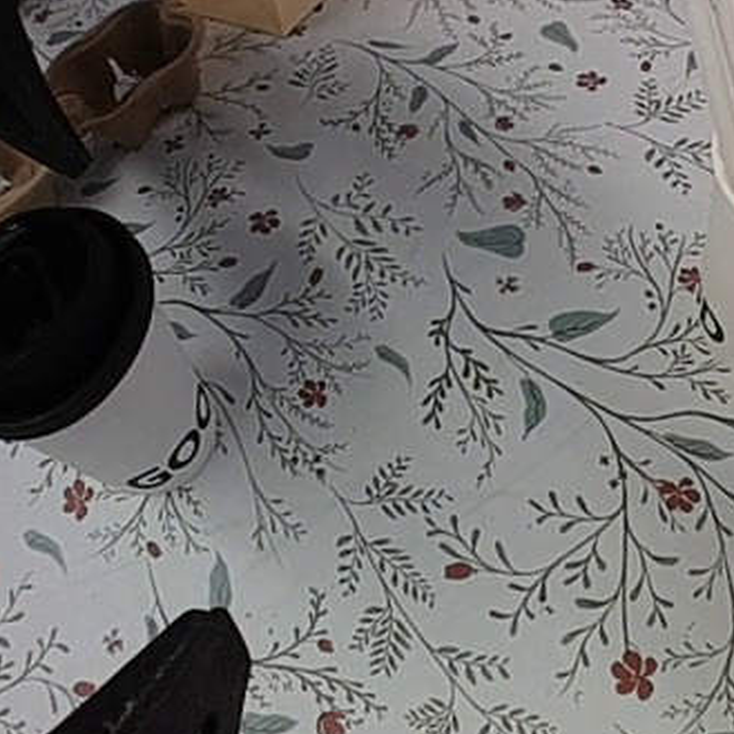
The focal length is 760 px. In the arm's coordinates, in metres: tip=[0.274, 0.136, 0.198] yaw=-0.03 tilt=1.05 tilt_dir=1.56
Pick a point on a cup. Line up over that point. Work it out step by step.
Cup: pixel (59, 349)
Spot straight below the gripper: (512, 699)
Offset right in the picture: about -0.133 m
Offset up in the picture: about 0.087 m
Picture right, in the arm's axes = (cos(yaw), sin(yaw)) = (cos(-0.03), sin(-0.03)) = (1.000, -0.030)
Picture up, in the arm's axes = (-sin(yaw), cos(yaw)) = (0.030, 1.000)
Move = offset right * picture right + offset up * picture up = -0.133 * (1.000, -0.030) + 0.087 * (0.030, 1.000) = (-0.130, 0.091) m
Goal = tip + move = (0.274, 0.136) + (-0.130, 0.091) = (0.144, 0.227) m
Length of the move = sqrt((-0.130)^2 + 0.091^2) = 0.159 m
Lined up to begin with (within 0.02 m)? 0.159 >= 0.02, so no
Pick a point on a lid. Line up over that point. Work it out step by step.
Lid: pixel (47, 300)
Spot straight below the gripper: (512, 699)
Offset right in the picture: about -0.149 m
Offset up in the picture: about 0.110 m
Picture right, in the arm's axes = (cos(yaw), sin(yaw)) = (cos(-0.03), sin(-0.03)) = (1.000, -0.030)
Picture up, in the arm's axes = (-sin(yaw), cos(yaw)) = (0.030, 1.000)
Move = offset right * picture right + offset up * picture up = -0.149 * (1.000, -0.030) + 0.110 * (0.030, 1.000) = (-0.146, 0.114) m
Goal = tip + move = (0.274, 0.136) + (-0.146, 0.114) = (0.128, 0.250) m
Length of the move = sqrt((-0.146)^2 + 0.114^2) = 0.185 m
Lined up to begin with (within 0.02 m)? 0.185 >= 0.02, so no
